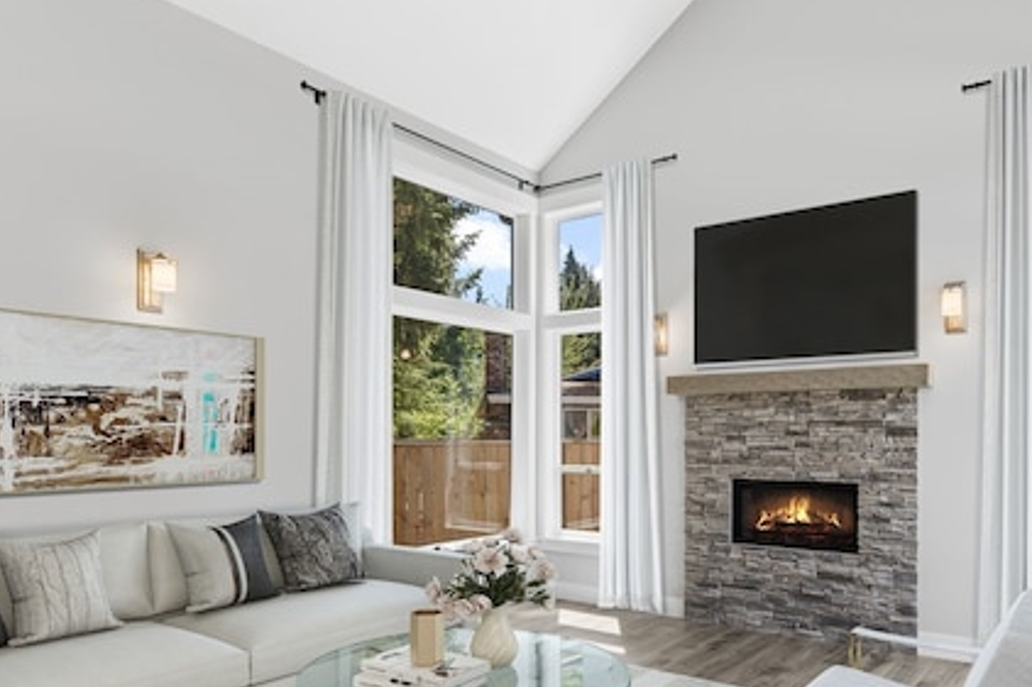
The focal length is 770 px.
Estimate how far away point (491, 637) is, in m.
2.662
